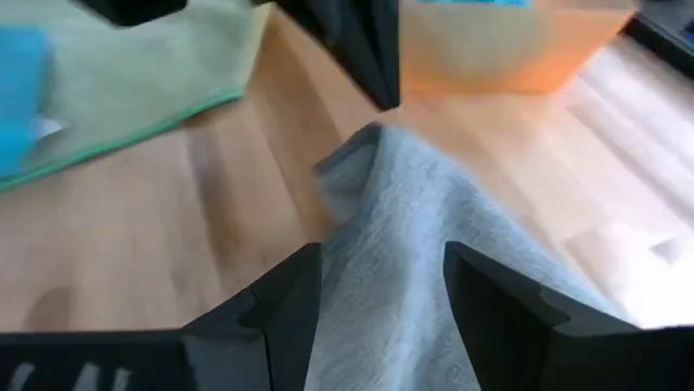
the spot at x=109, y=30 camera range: 24.1 centimetres
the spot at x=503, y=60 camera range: 24.4 centimetres
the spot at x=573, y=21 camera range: 22.3 centimetres
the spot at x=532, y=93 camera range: 27.9 centimetres
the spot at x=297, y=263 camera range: 8.7 centimetres
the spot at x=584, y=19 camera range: 22.2 centimetres
